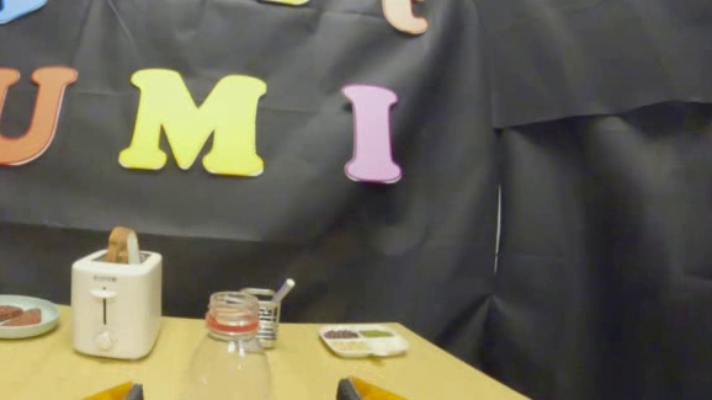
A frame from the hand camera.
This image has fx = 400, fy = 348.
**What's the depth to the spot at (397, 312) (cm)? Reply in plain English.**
Estimated at 106.1 cm.

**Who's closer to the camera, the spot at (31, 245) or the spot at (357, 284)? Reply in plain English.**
That's the spot at (31, 245).

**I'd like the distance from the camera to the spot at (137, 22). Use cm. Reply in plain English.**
I'd say 86.8 cm.

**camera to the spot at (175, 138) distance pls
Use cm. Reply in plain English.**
It's about 87.1 cm away.

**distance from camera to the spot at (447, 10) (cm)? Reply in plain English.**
Looks like 124.4 cm.

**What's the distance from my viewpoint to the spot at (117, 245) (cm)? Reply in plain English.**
It's 53.7 cm away.

